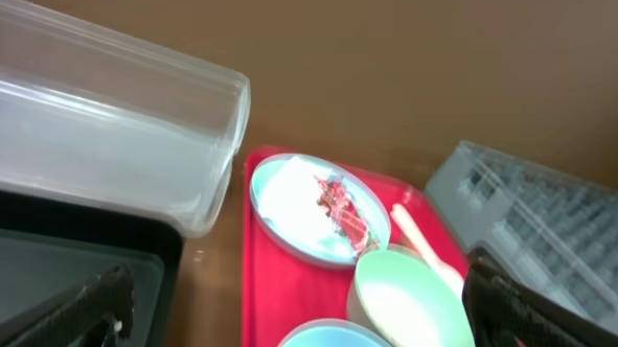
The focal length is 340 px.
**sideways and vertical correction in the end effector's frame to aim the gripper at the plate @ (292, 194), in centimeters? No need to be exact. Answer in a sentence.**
It's 1 cm to the left and 16 cm down in the gripper's frame.

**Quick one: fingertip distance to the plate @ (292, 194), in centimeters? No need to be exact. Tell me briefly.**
Estimated at 34 cm.

